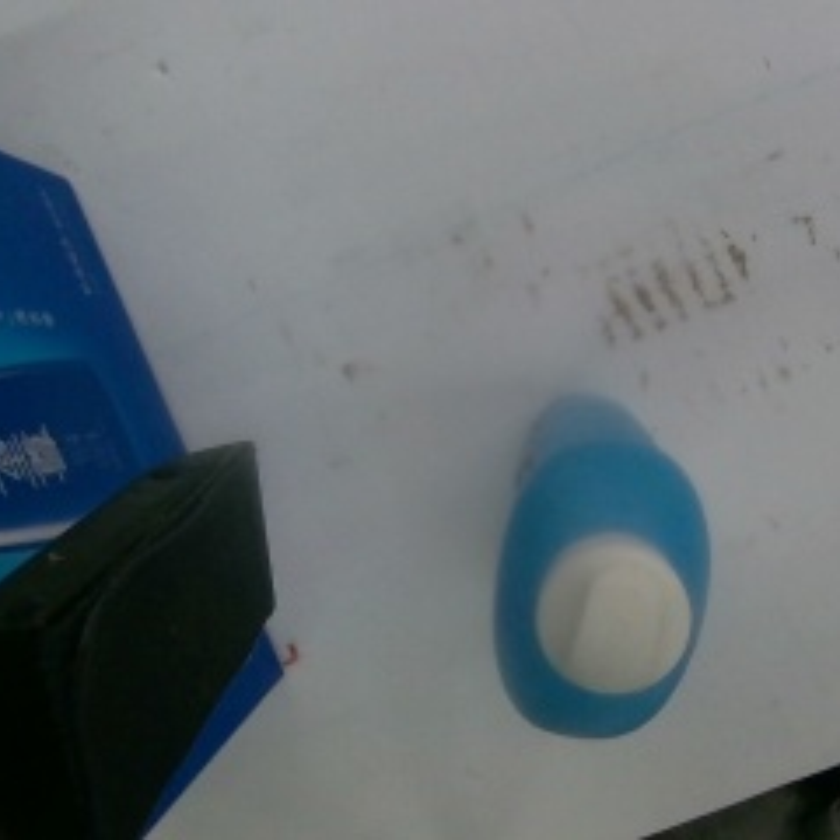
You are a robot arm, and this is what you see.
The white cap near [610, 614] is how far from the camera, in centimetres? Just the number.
15.7
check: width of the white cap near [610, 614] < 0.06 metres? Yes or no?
yes
